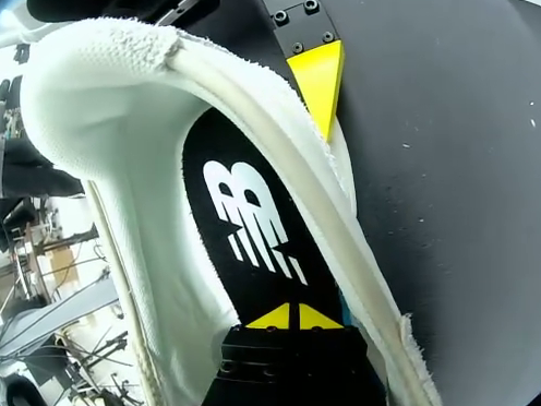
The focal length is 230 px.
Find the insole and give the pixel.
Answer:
[256, 215]

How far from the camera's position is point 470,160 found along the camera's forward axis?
0.09 meters

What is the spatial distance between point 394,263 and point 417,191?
4.1cm

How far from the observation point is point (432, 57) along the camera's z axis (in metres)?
0.09

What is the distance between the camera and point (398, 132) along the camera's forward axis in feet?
0.33

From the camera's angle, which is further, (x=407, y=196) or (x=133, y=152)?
(x=407, y=196)

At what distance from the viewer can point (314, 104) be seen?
3.02 inches

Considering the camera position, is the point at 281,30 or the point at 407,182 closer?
the point at 281,30

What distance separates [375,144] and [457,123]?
0.05 meters

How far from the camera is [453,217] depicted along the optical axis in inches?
3.71

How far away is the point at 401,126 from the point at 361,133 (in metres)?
0.02

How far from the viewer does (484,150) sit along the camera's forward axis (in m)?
0.08

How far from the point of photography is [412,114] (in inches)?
3.85

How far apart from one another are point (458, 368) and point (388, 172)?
0.15 m

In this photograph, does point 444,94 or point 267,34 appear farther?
point 267,34

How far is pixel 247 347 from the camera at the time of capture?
0.226ft

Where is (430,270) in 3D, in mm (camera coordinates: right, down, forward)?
(87, 36, 101)

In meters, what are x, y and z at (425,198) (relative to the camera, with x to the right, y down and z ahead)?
(0.079, -0.004, 0.100)
